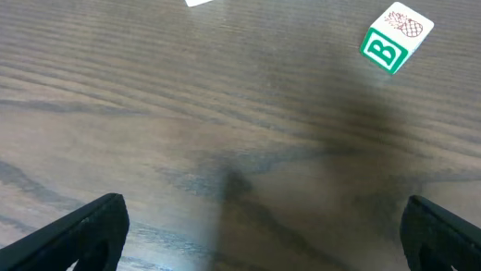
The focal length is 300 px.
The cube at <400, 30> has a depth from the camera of 8 inches.
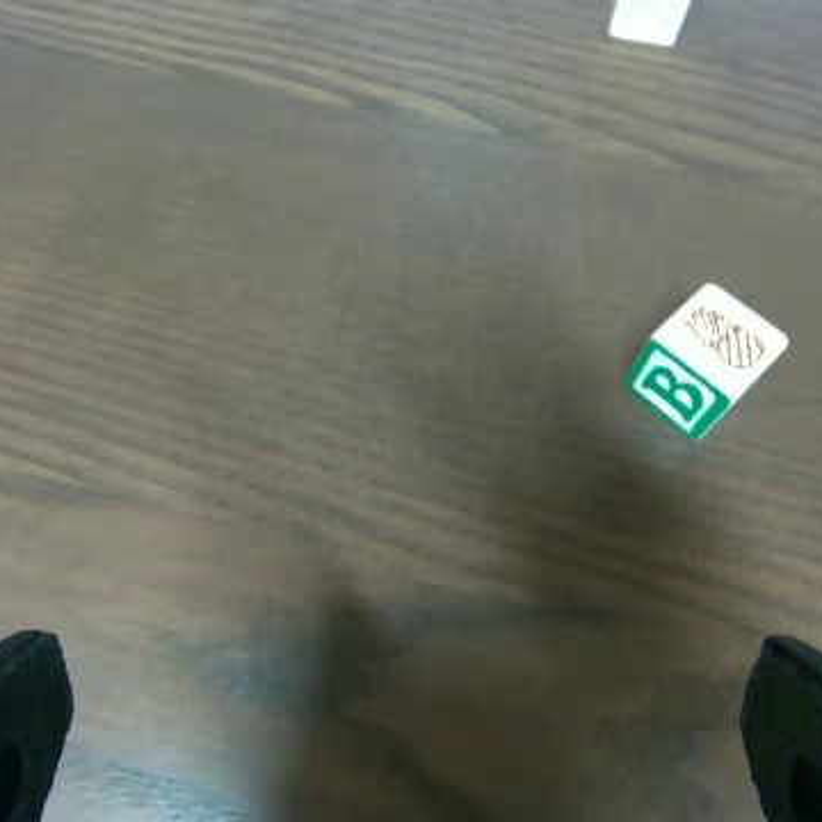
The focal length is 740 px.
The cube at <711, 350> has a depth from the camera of 9 inches.
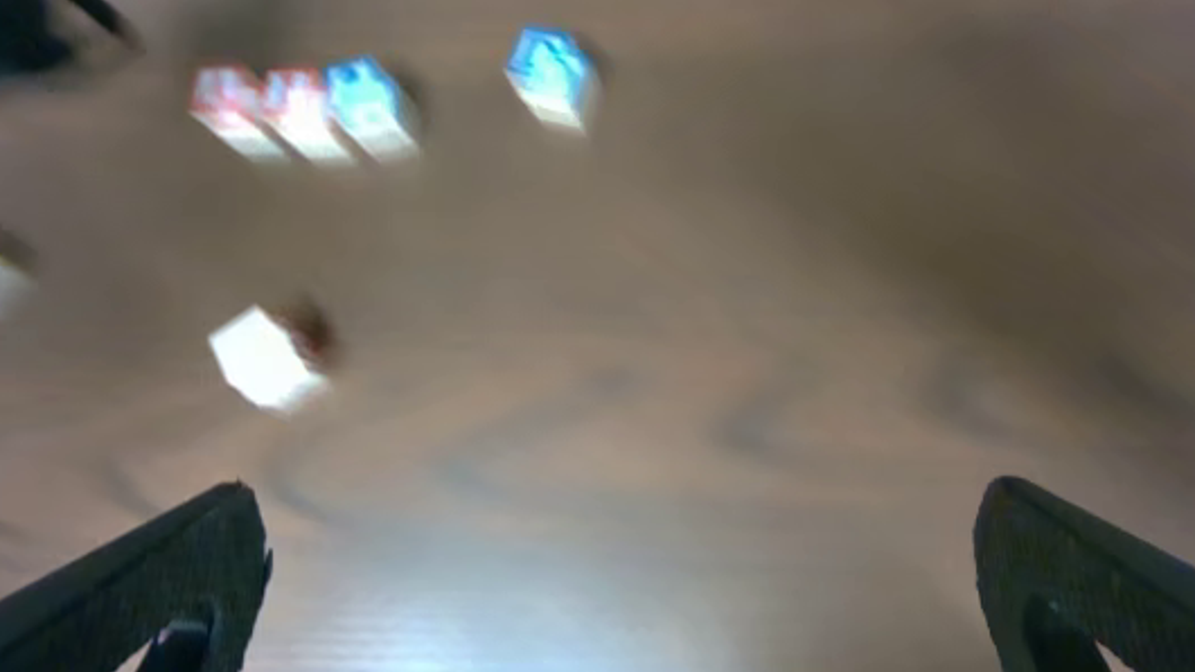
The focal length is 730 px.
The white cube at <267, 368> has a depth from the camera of 14 inches.
